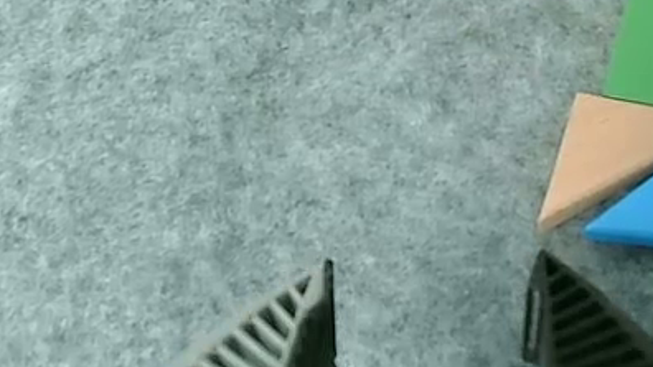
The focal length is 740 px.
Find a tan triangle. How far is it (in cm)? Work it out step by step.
Pixel: (612, 155)
Opposite edges: (587, 94), (637, 182)
Size in pixels = √((637 - 587)² + (182 - 94)²) = 101 px
Actual size ≈ 2.2 cm
Distance = focal length · actual size / size in pixels = 740 · 2.2 / 101 = 16.1 cm
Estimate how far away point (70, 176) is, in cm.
20.0
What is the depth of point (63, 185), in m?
0.20
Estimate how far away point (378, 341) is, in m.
0.16
